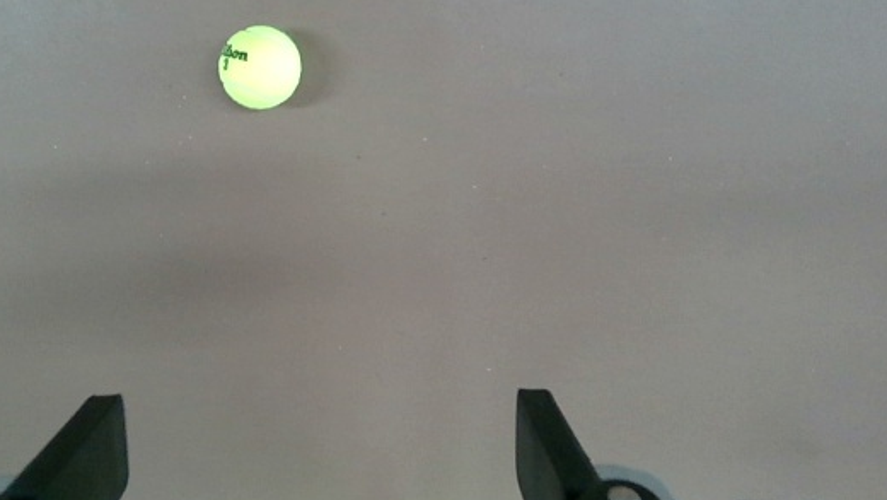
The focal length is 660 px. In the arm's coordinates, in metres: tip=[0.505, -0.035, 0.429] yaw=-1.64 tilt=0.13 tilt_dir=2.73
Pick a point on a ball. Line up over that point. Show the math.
Ball: at (261, 57)
Spot straight below the gripper: (376, 124)
Gap right in the image: about -0.089 m
Gap up in the image: about 0.064 m
Image right, in the arm's axes = (cos(yaw), sin(yaw)) = (cos(-1.64), sin(-1.64)) = (-0.069, -0.998)
Image up, in the arm's axes = (-sin(yaw), cos(yaw)) = (0.998, -0.069)
Move = gap right * image right + gap up * image up = -0.089 * (-0.069, -0.998) + 0.064 * (0.998, -0.069) = (0.070, 0.084) m
Target = tip + move = (0.505, -0.035) + (0.070, 0.084) = (0.575, 0.049) m
Distance to move = sqrt(0.070^2 + 0.084^2) = 0.109 m
Lined up to begin with (within 0.02 m)? 0.109 >= 0.02, so no
